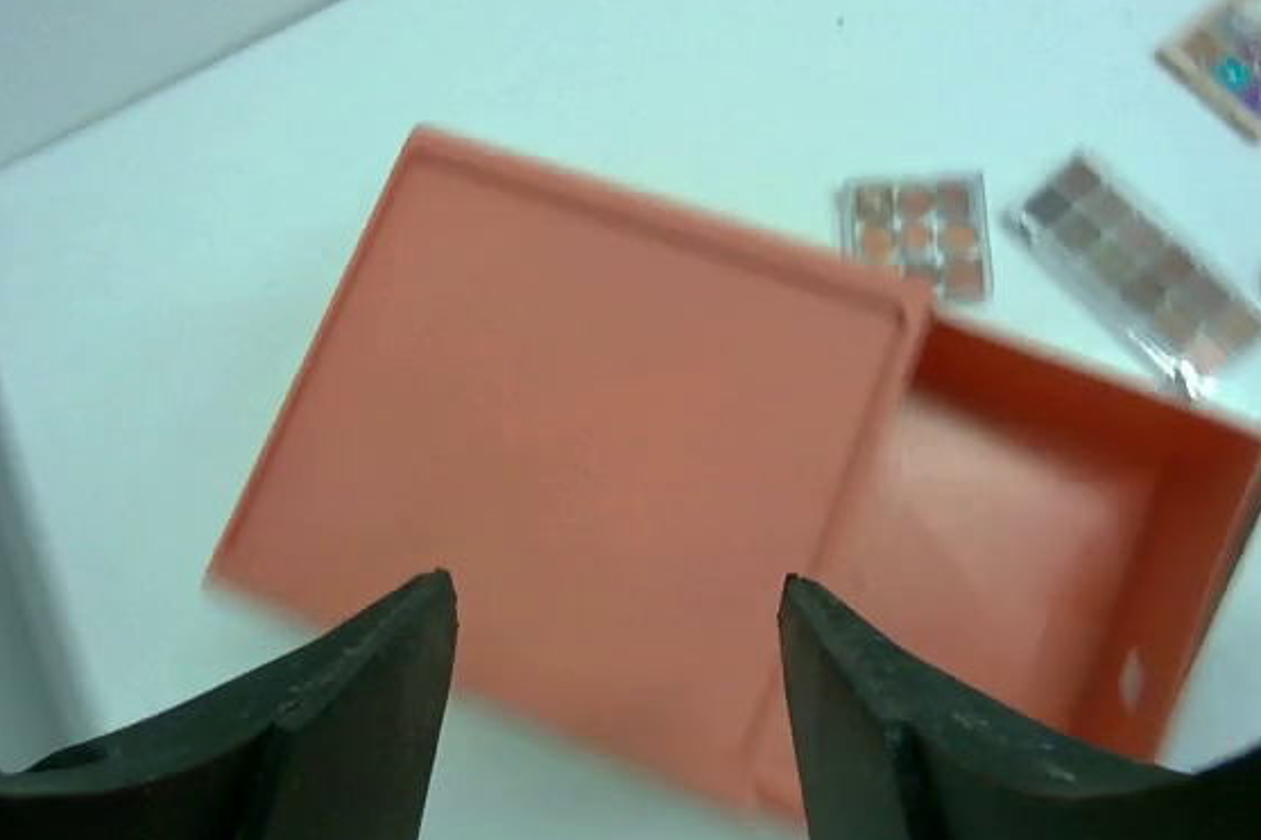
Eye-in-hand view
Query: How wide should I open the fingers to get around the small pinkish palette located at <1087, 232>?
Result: 56 mm
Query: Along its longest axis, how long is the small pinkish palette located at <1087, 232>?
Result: 127 mm
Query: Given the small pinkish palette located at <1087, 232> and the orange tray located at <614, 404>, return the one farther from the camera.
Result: the small pinkish palette
